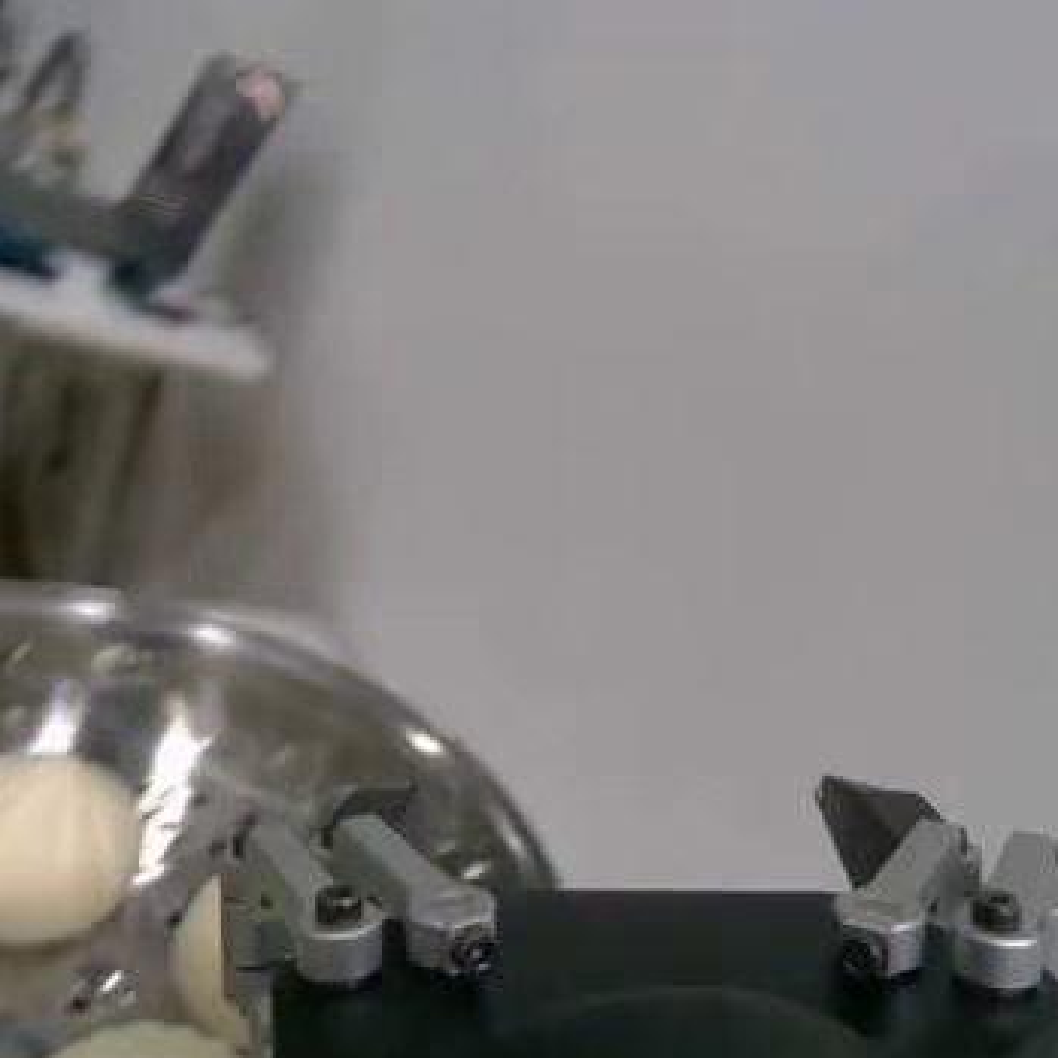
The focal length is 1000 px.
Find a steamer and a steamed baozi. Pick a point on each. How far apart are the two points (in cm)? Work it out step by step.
Steamer: pixel (365, 759), depth ≈ 43.7 cm
Steamed baozi: pixel (22, 844), depth ≈ 32.8 cm
Gap across the image ≈ 9.0 cm
Depth gap = 43.7 - 32.8 = 10.9 cm
Straight-line distance = sqrt(gap across the image^2 + depth gap^2) = sqrt(9.0^2 + 10.9^2) = 14.1 cm
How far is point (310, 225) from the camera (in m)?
1.202
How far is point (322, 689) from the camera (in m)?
0.441
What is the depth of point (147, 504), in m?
1.549
